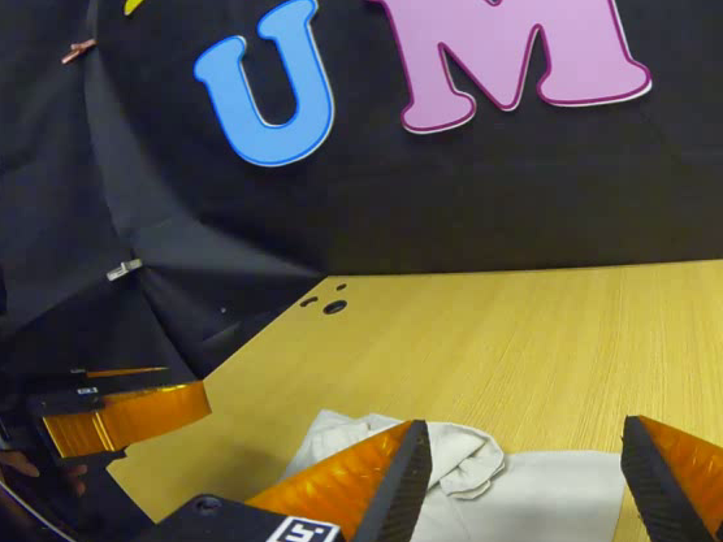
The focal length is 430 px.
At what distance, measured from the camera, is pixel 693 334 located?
0.359 m

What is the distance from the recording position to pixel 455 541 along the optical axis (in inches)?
11.45

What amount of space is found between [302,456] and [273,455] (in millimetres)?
61

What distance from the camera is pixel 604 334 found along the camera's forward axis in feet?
1.434

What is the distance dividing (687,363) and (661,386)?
4.7 centimetres

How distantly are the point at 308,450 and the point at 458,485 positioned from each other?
0.668ft

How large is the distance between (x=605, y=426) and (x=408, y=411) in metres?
0.229

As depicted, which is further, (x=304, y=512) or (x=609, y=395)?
(x=609, y=395)

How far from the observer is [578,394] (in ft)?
1.245

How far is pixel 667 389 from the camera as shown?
31.9 centimetres

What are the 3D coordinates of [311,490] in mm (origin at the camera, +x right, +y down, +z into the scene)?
(-21, 72, 109)

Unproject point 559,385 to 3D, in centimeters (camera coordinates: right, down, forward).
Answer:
(20.7, 14.8, 40.3)

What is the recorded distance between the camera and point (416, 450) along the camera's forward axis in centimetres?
13.3

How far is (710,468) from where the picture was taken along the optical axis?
0.074 meters

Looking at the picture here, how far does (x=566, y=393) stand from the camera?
389mm

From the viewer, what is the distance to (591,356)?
16.39 inches

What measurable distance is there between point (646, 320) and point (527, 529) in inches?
12.89

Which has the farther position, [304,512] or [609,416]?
[609,416]

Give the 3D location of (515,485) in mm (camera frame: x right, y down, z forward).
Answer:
(118, 223, 313)

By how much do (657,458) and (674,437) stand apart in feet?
0.049
